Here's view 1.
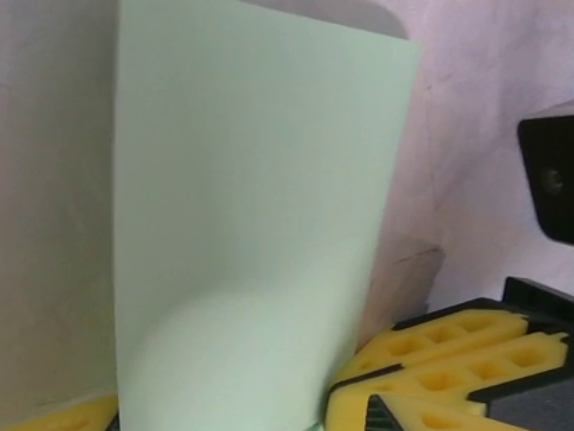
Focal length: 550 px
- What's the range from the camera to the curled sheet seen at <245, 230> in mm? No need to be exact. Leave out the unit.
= 112
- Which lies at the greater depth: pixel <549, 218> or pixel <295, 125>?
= pixel <549, 218>
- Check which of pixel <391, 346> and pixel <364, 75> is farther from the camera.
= pixel <391, 346>
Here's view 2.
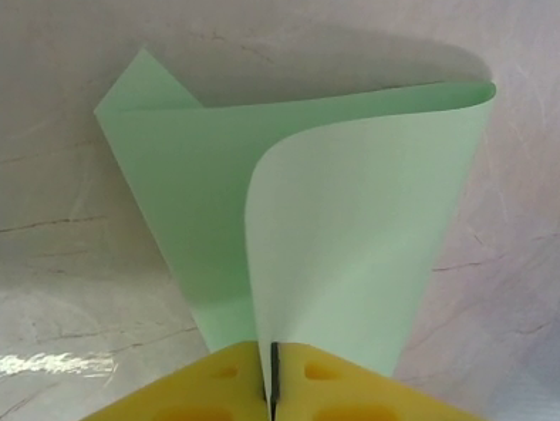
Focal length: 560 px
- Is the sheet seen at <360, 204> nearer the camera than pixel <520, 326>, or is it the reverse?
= sheet seen at <360, 204>
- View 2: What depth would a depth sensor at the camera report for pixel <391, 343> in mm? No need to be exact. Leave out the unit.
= 167
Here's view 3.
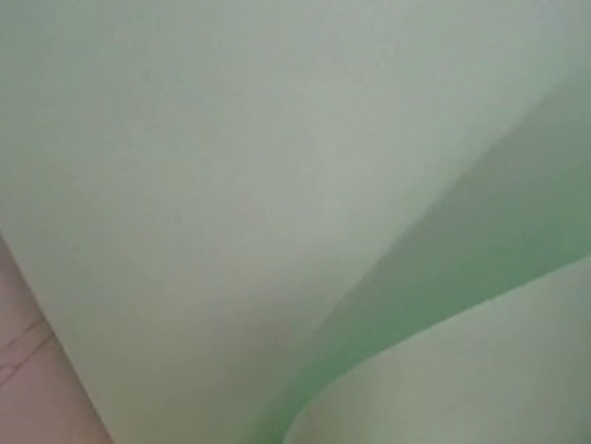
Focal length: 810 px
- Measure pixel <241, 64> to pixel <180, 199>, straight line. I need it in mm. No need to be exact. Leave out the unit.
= 13
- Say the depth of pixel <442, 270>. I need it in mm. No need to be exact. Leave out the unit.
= 94
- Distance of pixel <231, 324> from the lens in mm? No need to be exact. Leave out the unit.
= 79
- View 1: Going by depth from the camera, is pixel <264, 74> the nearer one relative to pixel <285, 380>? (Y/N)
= Y
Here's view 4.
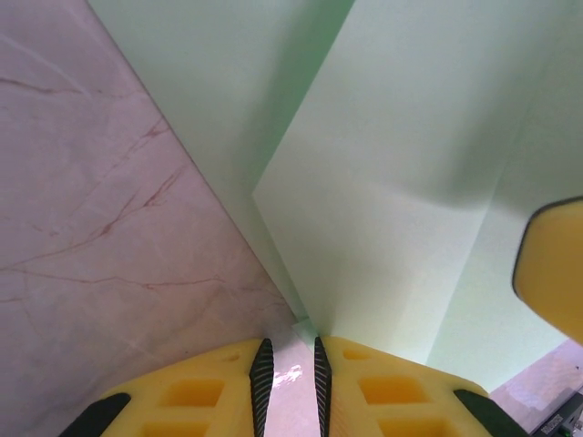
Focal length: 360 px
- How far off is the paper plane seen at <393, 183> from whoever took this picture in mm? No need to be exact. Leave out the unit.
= 91
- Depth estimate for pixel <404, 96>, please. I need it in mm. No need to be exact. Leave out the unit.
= 83
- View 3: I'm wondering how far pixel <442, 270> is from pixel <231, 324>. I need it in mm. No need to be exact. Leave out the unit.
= 28
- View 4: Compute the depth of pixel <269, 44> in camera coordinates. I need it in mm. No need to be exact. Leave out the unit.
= 64
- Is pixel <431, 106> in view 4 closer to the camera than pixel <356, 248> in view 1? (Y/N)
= Y
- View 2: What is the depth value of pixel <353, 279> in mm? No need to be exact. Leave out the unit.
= 136
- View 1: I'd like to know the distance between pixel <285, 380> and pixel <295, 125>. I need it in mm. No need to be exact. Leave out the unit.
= 62
